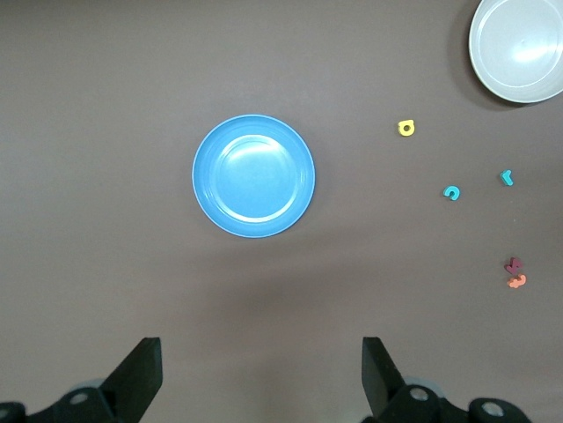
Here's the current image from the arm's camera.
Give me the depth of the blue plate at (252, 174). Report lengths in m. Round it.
0.56 m
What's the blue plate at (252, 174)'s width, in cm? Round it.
20 cm
